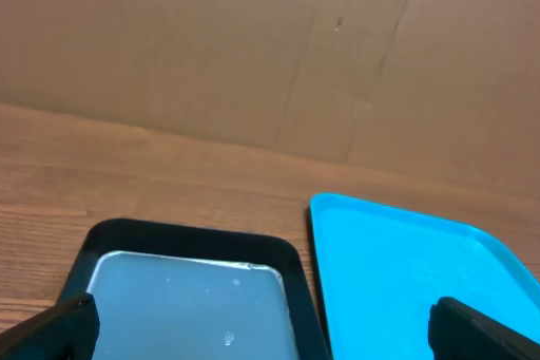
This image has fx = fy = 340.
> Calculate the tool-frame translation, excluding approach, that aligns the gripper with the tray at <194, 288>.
Left by 62 millimetres and down by 141 millimetres.
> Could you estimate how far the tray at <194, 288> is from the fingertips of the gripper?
227 millimetres.
